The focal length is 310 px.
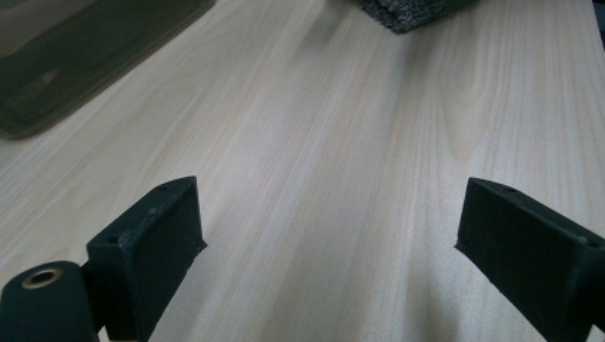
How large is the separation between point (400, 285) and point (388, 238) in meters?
0.019

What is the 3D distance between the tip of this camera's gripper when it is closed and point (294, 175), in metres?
0.043

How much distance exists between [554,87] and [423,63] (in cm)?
6.8

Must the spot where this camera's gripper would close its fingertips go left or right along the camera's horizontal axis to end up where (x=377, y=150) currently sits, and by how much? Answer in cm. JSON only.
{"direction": "right", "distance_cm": 2.8}

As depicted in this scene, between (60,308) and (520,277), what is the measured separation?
0.310ft

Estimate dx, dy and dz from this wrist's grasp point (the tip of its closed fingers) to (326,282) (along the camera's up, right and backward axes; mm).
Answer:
(-38, -1, -10)

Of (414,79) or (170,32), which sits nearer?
(414,79)

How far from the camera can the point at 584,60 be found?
0.170 meters

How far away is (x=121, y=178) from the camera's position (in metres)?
0.166

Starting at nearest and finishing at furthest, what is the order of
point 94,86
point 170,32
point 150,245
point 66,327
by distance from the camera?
point 66,327, point 150,245, point 94,86, point 170,32

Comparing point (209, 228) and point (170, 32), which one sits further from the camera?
point (170, 32)

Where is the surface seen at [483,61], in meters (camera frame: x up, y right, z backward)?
(0.064, 0.107, -0.180)

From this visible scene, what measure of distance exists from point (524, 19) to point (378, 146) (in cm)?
14.1

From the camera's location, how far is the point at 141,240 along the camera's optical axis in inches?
2.56

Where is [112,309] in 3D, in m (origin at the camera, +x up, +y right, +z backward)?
(-0.029, -0.039, -0.063)

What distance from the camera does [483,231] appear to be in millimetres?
84

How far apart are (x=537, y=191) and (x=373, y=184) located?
0.227 feet

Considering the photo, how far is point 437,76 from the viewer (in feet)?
0.585

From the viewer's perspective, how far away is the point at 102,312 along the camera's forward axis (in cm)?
6.3

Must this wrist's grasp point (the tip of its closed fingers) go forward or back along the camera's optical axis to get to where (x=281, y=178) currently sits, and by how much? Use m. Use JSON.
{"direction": "forward", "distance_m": 0.040}

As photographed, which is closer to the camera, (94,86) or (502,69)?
(502,69)

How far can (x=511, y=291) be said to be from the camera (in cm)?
7.6

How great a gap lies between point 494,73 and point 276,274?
16.2 centimetres

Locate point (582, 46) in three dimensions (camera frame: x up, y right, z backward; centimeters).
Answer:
(7.1, 16.2, -17.7)

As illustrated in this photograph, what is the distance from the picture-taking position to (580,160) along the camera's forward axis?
13.7 centimetres

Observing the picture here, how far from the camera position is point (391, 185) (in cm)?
14.3

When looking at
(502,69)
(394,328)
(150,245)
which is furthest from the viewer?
(502,69)
